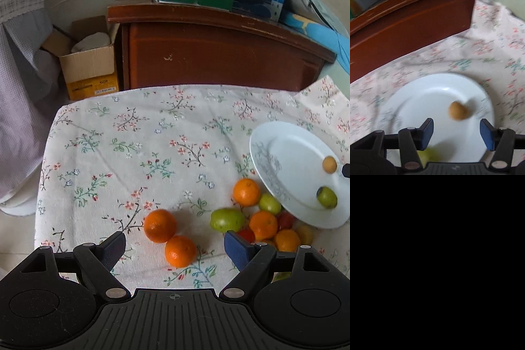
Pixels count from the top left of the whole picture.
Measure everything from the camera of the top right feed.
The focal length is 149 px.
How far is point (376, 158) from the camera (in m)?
0.056
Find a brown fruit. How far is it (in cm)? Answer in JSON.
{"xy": [458, 111], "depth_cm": 21.0}
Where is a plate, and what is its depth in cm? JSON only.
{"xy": [421, 96], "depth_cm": 27.2}
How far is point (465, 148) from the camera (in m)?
0.187
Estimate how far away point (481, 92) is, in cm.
23.3
